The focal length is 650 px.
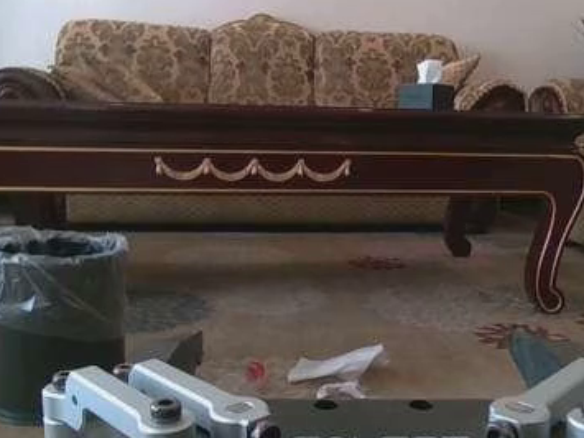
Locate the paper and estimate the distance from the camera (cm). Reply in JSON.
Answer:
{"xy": [334, 366], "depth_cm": 117.8}

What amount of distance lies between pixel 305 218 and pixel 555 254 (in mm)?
1270

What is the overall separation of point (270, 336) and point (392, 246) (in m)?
1.125

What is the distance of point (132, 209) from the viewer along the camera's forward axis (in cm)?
268.4

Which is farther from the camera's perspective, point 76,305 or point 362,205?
point 362,205

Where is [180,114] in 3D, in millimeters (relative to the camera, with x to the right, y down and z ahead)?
(-242, -229, 1414)

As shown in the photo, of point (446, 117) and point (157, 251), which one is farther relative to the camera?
point (157, 251)

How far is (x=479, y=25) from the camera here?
3.548m

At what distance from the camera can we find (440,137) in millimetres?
1519

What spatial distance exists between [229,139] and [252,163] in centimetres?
7.7

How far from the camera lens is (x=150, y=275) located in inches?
78.04

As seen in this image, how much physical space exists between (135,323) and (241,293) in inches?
13.31

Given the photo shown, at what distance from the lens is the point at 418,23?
3.528 meters

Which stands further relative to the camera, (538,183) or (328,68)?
(328,68)

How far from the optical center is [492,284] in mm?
1894

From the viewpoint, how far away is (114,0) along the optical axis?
3.412 m

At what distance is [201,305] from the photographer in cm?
166.6

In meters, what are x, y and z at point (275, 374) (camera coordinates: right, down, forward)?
(-0.029, 0.292, 1.226)

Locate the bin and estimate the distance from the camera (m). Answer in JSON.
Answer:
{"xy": [56, 315], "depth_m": 1.002}
